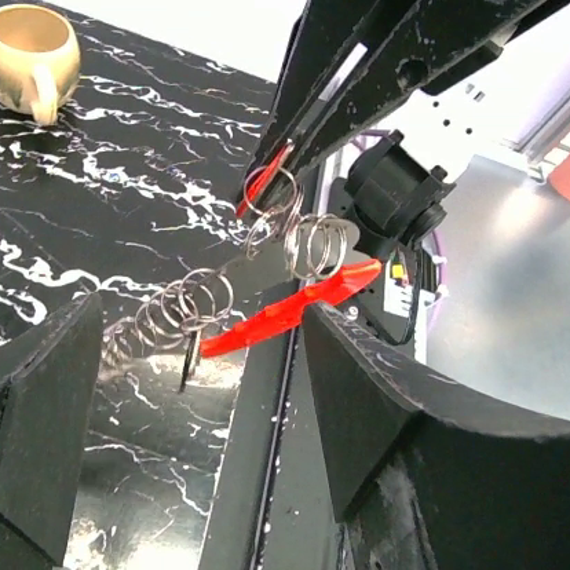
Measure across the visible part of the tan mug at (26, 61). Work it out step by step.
True size ≈ 11.0 cm
Opposite edges: (4, 104), (52, 11)
Apparent size = √((52 - 4)² + (104 - 11)²) = 105 px
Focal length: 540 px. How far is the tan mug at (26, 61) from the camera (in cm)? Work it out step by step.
Depth = focal length × true size / apparent size = 540 × 11.0 / 105 = 56.6 cm
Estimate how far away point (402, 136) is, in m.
0.441
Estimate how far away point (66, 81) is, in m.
0.552
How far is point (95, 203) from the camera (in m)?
0.539
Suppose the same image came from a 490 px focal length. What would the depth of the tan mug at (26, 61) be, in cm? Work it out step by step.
Depth = focal length × true size / apparent size = 490 × 11.0 / 105 = 51.3 cm
